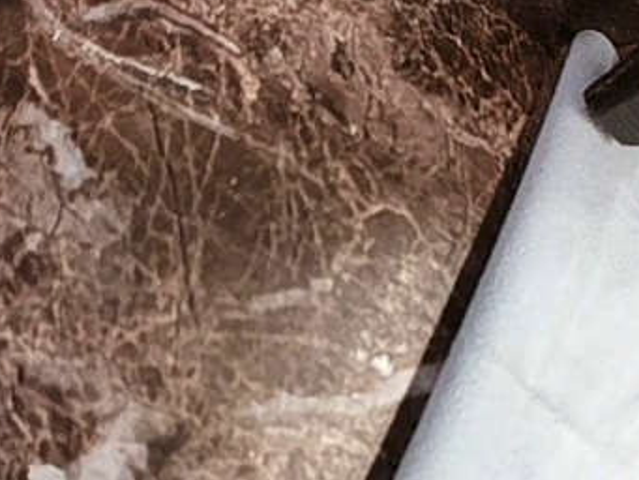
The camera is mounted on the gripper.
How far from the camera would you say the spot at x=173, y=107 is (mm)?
about 96 mm
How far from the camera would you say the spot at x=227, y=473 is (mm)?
about 92 mm
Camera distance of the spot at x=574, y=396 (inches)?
about 4.4 in
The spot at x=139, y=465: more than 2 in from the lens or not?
yes
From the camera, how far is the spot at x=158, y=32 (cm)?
about 9.7 cm
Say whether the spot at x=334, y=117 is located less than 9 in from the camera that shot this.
yes
